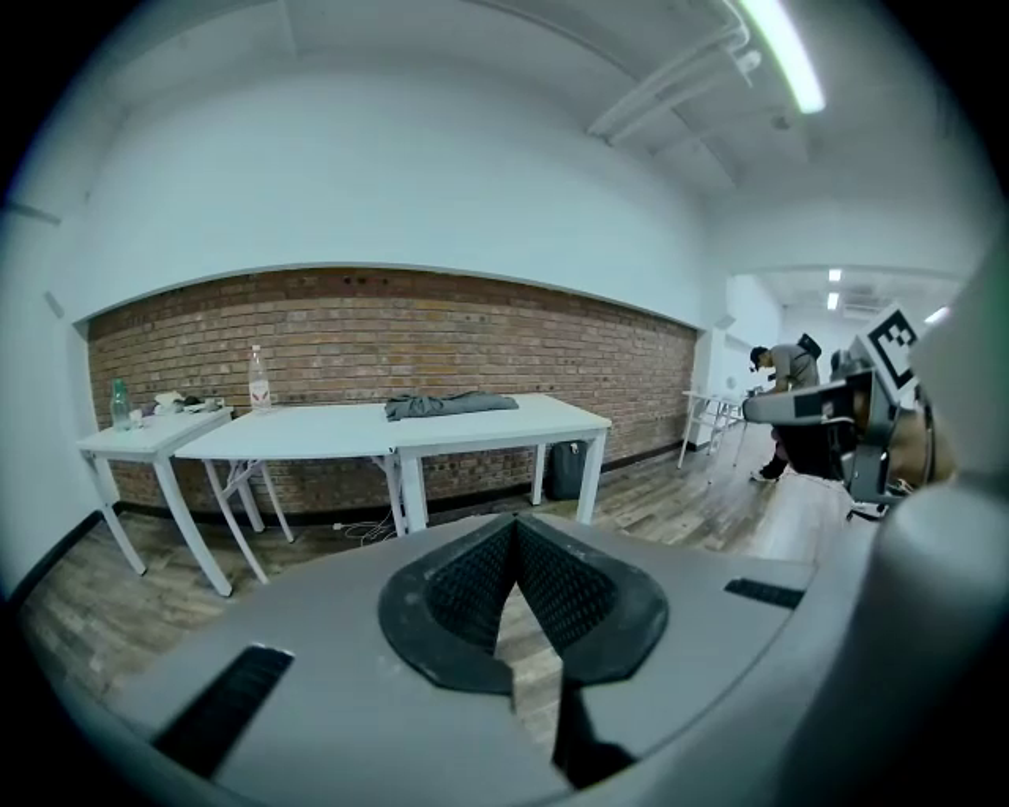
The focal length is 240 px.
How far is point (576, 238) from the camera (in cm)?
129.1
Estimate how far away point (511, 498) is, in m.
1.59
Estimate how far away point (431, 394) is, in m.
1.28
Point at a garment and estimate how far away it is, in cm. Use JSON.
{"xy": [450, 404], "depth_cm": 92.4}
